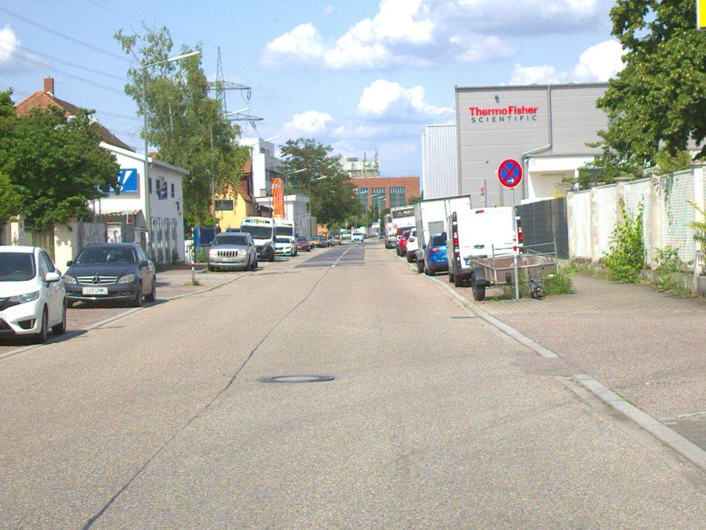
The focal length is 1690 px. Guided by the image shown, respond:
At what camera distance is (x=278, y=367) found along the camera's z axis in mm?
19064

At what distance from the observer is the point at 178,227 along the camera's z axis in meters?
76.4

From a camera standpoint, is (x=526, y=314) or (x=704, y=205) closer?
(x=526, y=314)

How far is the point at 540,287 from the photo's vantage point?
34.5 m

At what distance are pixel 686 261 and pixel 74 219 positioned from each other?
25581 mm

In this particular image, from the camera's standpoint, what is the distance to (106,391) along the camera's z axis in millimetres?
17146

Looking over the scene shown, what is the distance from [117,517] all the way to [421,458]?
2782mm

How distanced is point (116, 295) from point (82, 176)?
15.3m

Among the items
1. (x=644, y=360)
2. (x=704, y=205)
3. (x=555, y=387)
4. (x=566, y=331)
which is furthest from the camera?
(x=704, y=205)

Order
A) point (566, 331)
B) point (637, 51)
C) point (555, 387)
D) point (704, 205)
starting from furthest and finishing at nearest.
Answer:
1. point (637, 51)
2. point (704, 205)
3. point (566, 331)
4. point (555, 387)

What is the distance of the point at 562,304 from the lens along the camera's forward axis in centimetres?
3119

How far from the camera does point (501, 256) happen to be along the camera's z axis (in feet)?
123

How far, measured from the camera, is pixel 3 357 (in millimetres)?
22626

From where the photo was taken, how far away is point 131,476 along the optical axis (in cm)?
1078

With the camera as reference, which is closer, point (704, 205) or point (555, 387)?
point (555, 387)

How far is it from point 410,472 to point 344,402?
4.47 m

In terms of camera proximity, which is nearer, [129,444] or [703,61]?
[129,444]

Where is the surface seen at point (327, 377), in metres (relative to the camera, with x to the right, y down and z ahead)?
(-0.27, 1.17, 17.82)

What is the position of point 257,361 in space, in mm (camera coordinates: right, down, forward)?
(-1132, 1136, 20026)

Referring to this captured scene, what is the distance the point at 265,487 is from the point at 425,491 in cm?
98

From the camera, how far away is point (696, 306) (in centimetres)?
2857

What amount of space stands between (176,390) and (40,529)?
8076mm

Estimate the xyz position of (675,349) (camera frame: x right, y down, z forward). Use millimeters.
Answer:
(3830, 1000, 20098)
